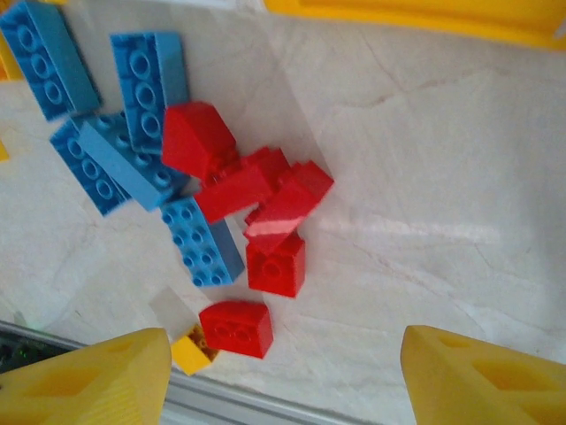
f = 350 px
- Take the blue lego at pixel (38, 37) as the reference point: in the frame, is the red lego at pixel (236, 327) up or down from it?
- Down
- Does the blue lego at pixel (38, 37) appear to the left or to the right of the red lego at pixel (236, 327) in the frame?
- Left
